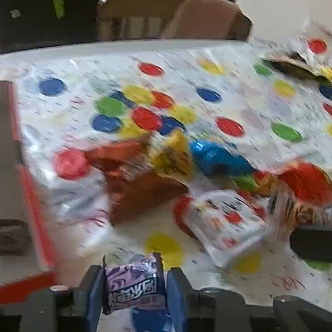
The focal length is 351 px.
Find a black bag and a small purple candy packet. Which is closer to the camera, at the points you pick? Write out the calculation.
Black bag: at (38, 1), depth: about 161.5 cm
Small purple candy packet: at (131, 287), depth: about 14.3 cm
Comparison: 14.3 < 161.5
Answer: small purple candy packet
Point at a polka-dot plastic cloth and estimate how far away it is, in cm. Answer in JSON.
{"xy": [286, 109], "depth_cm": 55.9}
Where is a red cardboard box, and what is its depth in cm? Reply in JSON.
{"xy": [33, 197], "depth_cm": 22.5}
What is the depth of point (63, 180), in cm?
37.1
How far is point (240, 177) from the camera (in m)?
0.412
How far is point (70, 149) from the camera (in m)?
0.404
